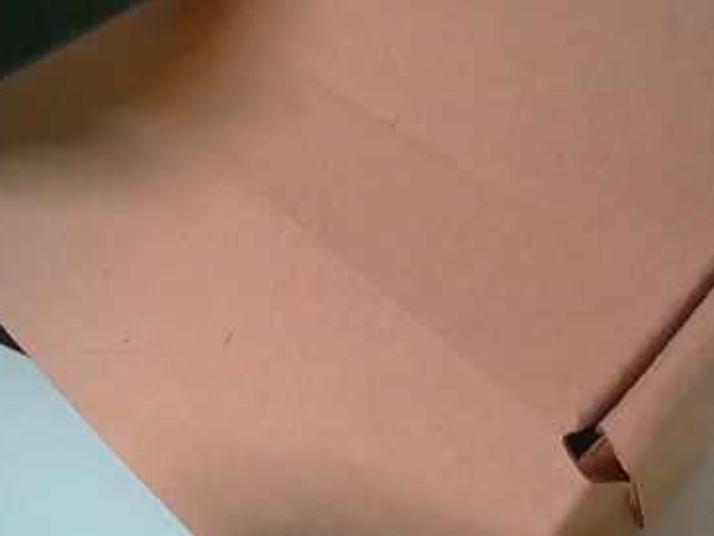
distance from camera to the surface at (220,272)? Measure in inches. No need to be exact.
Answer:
About 4 inches
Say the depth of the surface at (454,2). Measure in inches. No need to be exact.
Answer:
About 4 inches
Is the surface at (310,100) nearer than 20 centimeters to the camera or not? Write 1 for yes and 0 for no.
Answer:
1
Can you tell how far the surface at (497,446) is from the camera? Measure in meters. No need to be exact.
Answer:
About 0.08 meters
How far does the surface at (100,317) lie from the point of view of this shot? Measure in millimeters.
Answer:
About 112 millimeters
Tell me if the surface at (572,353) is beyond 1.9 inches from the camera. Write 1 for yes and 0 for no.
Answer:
1
